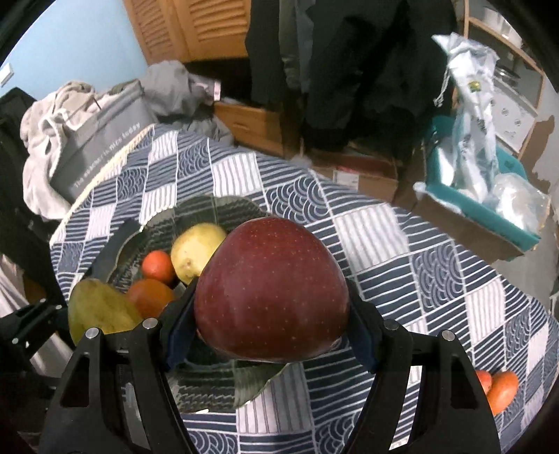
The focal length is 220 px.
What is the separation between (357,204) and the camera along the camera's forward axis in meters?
0.238

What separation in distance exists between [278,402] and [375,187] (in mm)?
561

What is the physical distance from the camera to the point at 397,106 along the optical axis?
0.364 metres

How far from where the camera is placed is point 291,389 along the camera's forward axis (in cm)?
15.3

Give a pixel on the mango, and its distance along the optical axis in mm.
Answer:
(100,309), 102 mm

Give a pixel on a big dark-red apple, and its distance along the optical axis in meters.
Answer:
(273, 290), 0.071 meters

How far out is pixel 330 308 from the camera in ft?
0.252

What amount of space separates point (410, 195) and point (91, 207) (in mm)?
690

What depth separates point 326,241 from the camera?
0.767 feet

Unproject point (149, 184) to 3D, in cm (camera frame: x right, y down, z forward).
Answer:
(-22.4, -7.7, 34.9)

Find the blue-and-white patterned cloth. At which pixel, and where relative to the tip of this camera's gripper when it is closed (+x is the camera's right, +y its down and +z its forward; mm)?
(437,272), offset (190, 17, 59)

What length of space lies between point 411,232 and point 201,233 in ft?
0.764

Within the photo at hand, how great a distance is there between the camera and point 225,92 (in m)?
0.776

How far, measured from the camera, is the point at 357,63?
0.299 meters

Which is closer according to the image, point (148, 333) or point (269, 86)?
point (148, 333)

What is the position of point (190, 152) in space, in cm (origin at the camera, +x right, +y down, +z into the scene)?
(-14.4, -13.3, 35.4)

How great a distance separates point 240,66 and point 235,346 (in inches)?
35.21

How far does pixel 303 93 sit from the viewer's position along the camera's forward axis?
1.424ft

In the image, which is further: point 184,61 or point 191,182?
point 184,61

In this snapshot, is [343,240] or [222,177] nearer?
[343,240]
